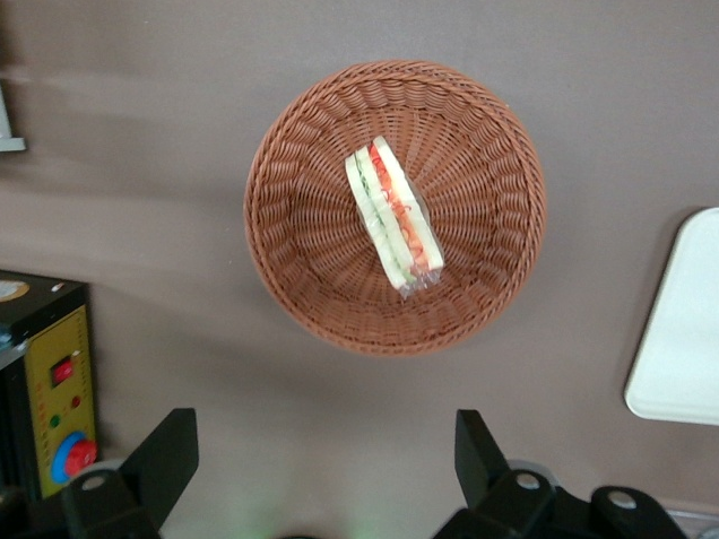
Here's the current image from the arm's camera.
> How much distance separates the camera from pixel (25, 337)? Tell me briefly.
0.429 m or so.
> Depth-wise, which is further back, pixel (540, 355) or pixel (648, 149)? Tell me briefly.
The more distant is pixel (540, 355).
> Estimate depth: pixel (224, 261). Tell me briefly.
The camera is 0.510 m from pixel (224, 261).
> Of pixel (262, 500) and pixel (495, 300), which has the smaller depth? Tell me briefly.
Should be pixel (495, 300).
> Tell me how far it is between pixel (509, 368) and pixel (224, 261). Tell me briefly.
Straight line: 0.367 m.
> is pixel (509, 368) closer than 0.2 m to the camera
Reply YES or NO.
NO.
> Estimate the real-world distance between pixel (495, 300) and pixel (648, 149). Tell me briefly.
Close to 0.221 m.
